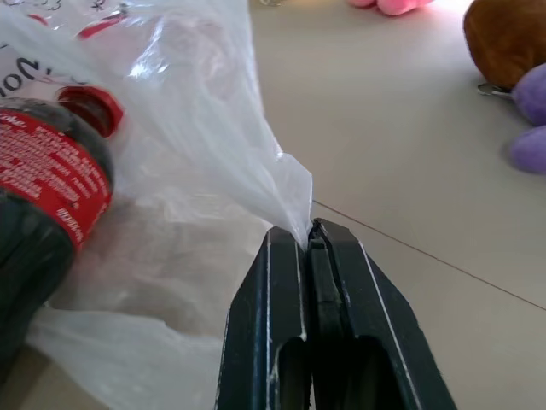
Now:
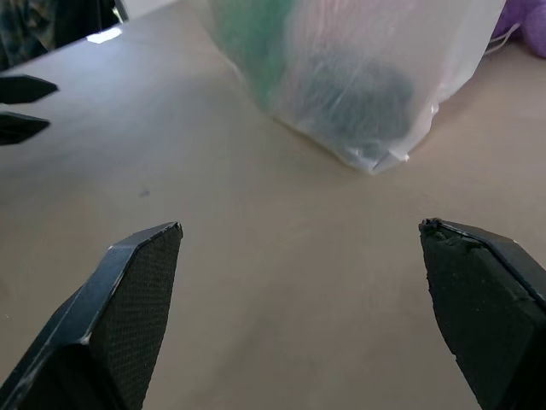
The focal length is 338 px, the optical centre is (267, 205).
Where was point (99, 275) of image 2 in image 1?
on the gripper
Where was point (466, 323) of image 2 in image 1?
on the gripper
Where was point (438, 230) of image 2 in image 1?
on the gripper
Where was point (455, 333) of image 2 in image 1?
on the gripper
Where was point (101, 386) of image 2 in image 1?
on the gripper
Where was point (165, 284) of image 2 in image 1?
on the gripper
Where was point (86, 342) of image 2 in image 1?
on the gripper
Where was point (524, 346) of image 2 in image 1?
on the gripper
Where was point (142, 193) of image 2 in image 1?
out of view
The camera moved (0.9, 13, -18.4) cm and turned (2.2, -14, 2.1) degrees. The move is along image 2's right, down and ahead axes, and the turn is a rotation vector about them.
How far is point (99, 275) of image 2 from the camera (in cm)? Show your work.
In image 1: it moves with the camera, so can't triangulate
Depth ≈ 6.7 cm
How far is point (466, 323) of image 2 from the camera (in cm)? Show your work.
In image 1: it moves with the camera, so can't triangulate
Depth ≈ 7.4 cm
